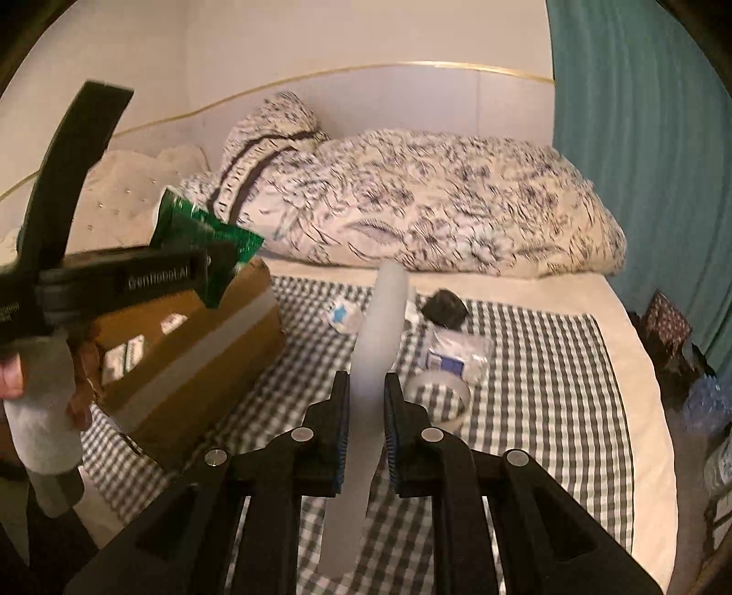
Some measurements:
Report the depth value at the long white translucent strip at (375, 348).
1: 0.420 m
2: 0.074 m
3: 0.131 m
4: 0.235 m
3
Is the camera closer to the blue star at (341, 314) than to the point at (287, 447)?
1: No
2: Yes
1
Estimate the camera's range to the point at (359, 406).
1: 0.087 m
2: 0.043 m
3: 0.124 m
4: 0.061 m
3
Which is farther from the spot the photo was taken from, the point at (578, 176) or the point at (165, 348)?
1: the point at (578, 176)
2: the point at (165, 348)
1
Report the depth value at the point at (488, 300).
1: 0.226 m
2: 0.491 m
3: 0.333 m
2
